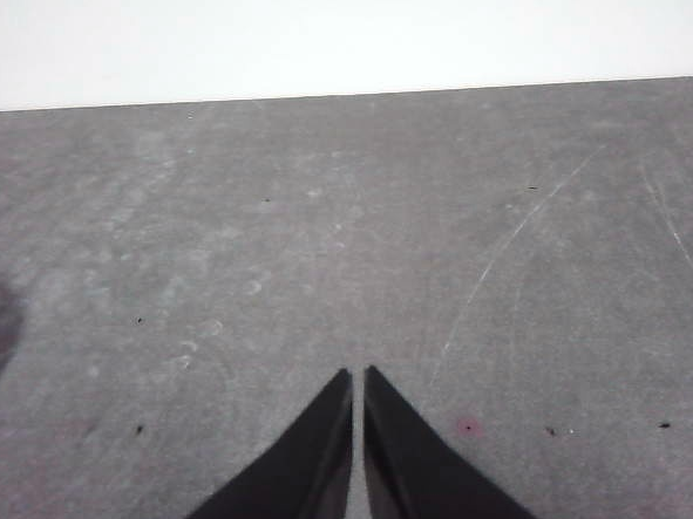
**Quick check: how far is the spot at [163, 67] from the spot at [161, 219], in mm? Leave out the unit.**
335

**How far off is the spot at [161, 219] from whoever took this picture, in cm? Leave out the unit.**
44.1

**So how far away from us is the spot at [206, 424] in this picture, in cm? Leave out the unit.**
26.0

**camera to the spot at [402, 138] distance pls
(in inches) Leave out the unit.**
22.2

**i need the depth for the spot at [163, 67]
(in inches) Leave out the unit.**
27.0

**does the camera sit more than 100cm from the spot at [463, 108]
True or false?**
False.

